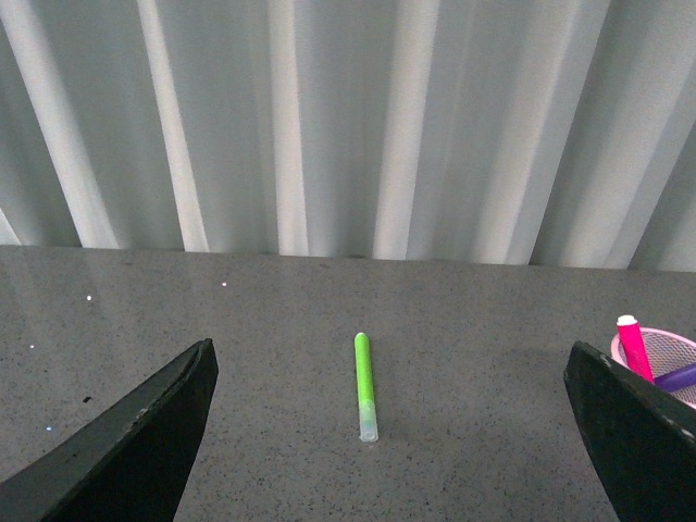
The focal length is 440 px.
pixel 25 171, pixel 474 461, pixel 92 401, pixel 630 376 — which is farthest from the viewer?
pixel 25 171

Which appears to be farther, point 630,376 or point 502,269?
point 502,269

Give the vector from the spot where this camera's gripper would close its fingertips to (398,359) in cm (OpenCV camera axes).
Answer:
(4.8, 8.1, 38.4)

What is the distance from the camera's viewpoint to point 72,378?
44.2 cm

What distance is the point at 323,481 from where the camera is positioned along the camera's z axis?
0.358 metres

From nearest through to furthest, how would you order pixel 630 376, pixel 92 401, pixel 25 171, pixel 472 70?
pixel 630 376, pixel 92 401, pixel 472 70, pixel 25 171

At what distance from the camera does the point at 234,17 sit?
0.522m

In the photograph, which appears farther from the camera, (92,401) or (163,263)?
(163,263)

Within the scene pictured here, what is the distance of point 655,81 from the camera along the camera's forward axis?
52.9cm

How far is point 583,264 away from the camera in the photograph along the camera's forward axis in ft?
2.256

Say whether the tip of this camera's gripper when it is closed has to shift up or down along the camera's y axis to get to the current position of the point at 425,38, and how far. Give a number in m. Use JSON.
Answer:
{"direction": "up", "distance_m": 0.286}

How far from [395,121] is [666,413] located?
53.6cm

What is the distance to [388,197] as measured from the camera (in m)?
0.621

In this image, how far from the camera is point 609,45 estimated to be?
546 mm

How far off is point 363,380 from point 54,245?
1.900ft

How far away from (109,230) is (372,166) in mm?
406

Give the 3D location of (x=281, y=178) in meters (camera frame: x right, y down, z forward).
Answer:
(-0.094, -0.124, 0.609)

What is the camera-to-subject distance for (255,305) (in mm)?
563

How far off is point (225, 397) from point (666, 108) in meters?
0.623

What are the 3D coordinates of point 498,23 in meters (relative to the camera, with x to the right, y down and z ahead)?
(0.184, -0.298, 0.525)

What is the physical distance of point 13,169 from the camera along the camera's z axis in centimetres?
62.2

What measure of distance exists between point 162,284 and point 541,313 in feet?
1.677

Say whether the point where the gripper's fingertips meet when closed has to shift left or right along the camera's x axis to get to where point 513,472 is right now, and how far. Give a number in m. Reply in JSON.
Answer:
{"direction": "right", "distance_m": 0.135}

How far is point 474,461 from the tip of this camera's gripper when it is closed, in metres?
0.333

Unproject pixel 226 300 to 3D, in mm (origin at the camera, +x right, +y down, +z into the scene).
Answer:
(-158, 43, 567)

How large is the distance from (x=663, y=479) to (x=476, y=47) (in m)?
0.572
